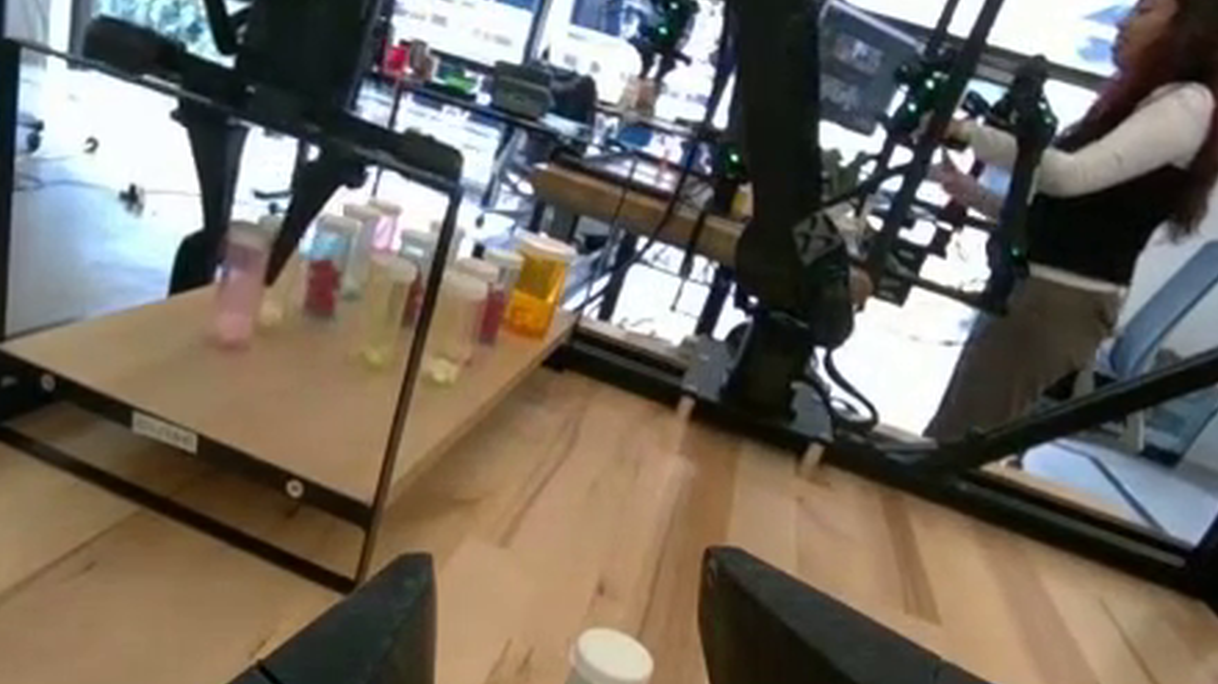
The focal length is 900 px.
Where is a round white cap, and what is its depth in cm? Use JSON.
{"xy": [615, 663], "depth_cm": 29.9}
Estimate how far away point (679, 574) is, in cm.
49.7
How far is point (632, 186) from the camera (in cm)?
212.1
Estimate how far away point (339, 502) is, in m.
0.386
